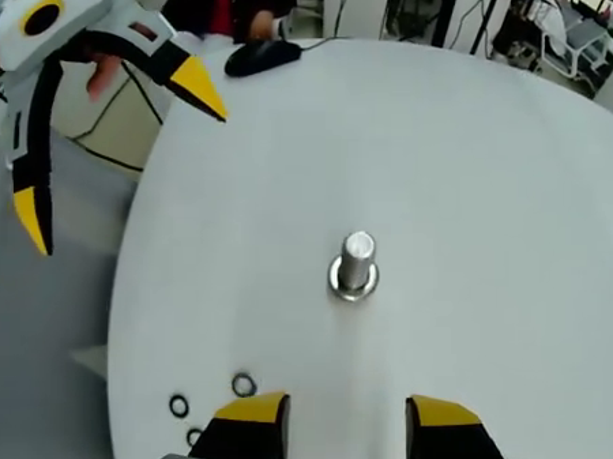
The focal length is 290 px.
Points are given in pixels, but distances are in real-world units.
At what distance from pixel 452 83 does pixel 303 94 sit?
0.701ft

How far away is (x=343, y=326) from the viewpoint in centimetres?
19.2

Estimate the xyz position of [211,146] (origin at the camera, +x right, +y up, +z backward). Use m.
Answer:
(-0.101, 0.090, -0.289)

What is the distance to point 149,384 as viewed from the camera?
6.98 inches

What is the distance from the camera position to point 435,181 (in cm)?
25.1

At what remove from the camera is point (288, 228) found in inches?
9.20

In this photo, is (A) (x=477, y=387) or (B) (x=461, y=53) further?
(B) (x=461, y=53)

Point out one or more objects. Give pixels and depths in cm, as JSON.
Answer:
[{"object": "large bolt", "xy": [356, 267], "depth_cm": 15.8}]

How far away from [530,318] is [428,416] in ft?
0.614

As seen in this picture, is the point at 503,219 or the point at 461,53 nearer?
the point at 503,219

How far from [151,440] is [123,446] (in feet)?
0.114

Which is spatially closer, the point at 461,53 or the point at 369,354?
the point at 369,354

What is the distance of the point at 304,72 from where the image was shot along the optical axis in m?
0.351

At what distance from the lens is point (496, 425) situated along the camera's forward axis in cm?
14.3

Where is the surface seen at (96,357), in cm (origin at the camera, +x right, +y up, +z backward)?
(-19.7, -10.5, -19.4)

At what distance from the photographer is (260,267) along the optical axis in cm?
21.8

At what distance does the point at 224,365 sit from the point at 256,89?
0.315m

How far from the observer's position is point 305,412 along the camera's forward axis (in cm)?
16.5
